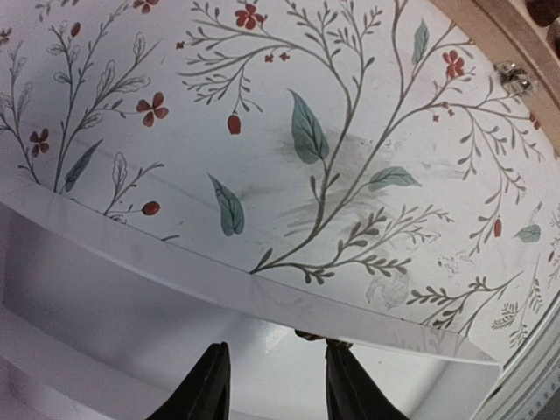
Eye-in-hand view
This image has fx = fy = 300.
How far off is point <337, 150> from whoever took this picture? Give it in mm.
122 millimeters
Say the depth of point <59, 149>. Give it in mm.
111 millimeters
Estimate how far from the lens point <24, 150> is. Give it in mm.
109 millimeters
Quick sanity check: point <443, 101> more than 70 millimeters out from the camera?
yep
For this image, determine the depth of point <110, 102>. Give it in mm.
111 millimeters
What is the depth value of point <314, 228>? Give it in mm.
125 millimeters
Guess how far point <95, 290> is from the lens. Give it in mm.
118 millimeters
